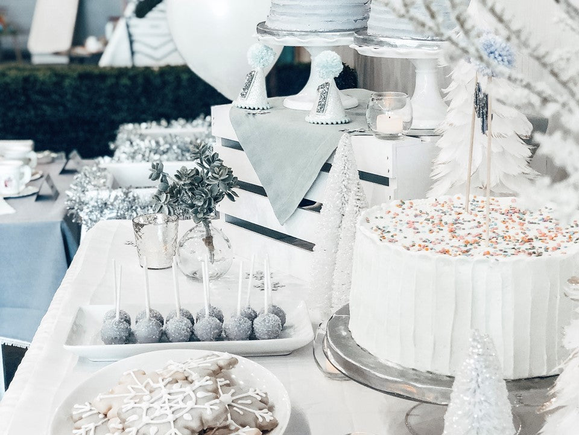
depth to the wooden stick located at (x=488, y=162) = 1.3 m
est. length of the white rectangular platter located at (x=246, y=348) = 0.3 m
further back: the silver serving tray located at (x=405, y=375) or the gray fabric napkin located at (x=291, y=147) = the gray fabric napkin
